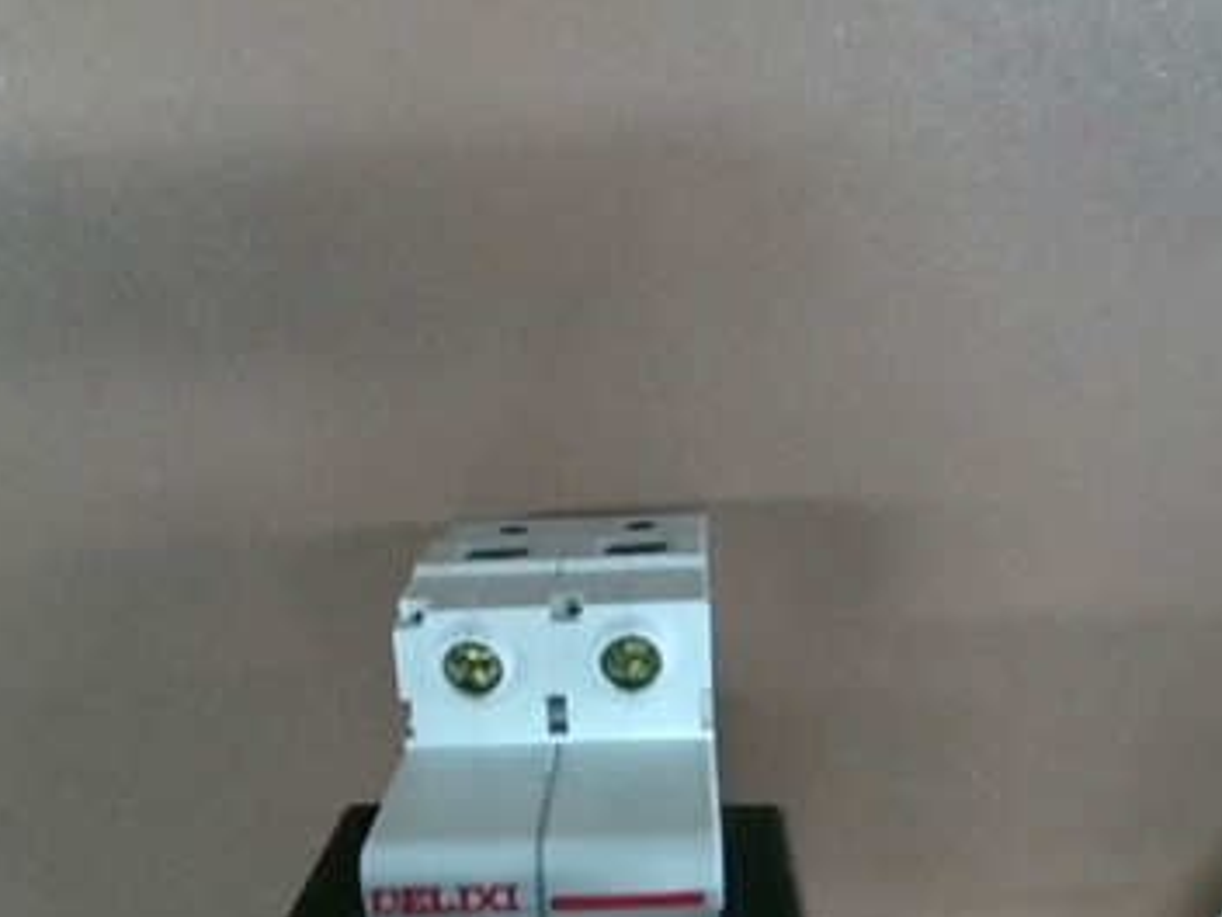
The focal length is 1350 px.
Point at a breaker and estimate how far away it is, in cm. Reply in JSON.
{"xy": [543, 866], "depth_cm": 13.2}
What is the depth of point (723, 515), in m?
0.188
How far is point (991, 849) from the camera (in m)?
0.196
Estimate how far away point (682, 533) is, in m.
0.179
